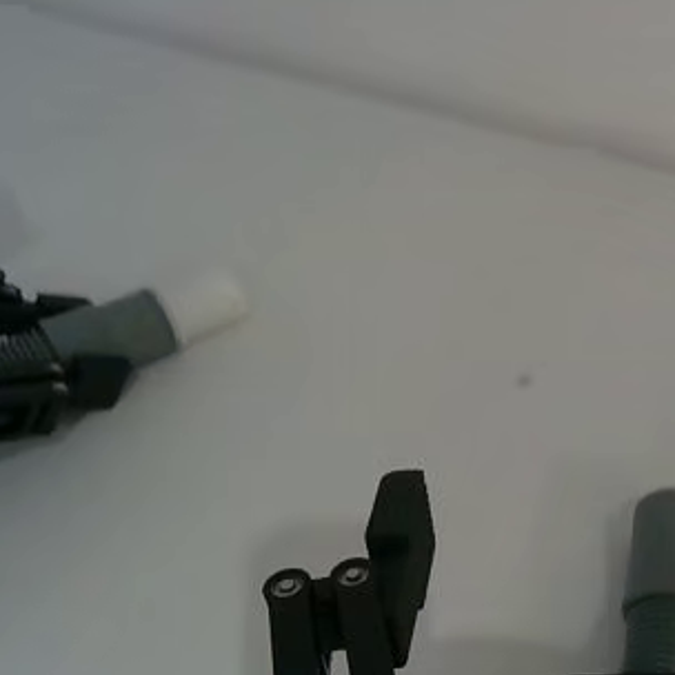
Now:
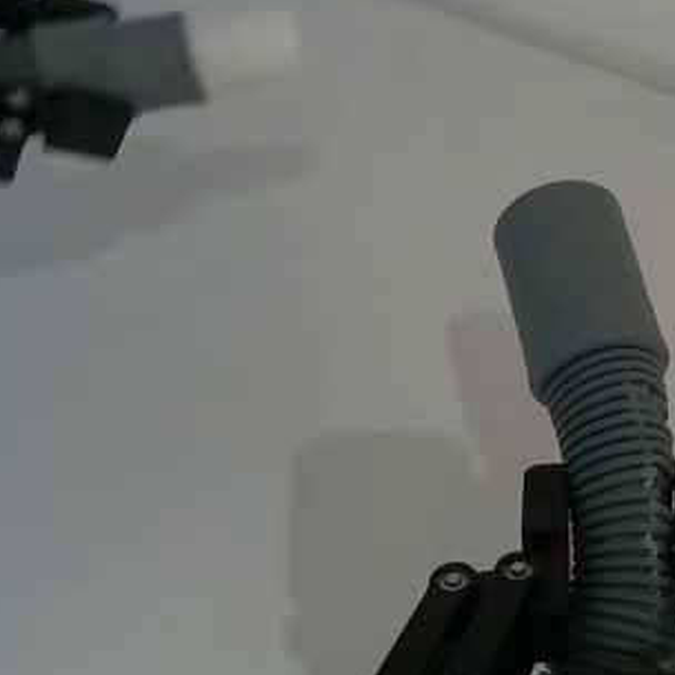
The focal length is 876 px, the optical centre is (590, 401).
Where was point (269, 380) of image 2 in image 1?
[273, 471]
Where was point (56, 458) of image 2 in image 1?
[77, 569]
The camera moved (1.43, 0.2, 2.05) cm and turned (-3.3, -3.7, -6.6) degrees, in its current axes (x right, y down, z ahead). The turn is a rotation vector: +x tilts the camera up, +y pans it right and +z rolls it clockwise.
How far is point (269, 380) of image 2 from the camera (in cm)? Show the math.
In image 1: (273, 471)
Lens distortion: small
Without the rotation = (273, 471) rotated by (3.3, 3.7, 6.6) degrees = (333, 387)
Disparity in x = 333 − 269 = 64 px
Pixels from centre = 333 − 590 = -257 px
Depth = (focal length × move right − pixels from centre × move ahead) ÷ disparity = (876 × 1.43 − (-257) × 2.05) ÷ 64 = (1252.68 − (-526.85)) ÷ 64 = 1779.53 ÷ 64 = 27.8 cm
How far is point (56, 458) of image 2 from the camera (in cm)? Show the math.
In image 1: (77, 569)
Lens distortion: small
Without the rotation = (77, 569) rotated by (3.3, 3.7, 6.6) degrees = (141, 458)
Disparity in x = 141 − 56 = 85 px
Pixels from centre = 141 − 590 = -449 px
Depth = (focal length × move right − pixels from centre × move ahead) ÷ disparity = (876 × 1.43 − (-449) × 2.05) ÷ 85 = (1252.68 − (-920.45)) ÷ 85 = 2173.13 ÷ 85 = 25.6 cm
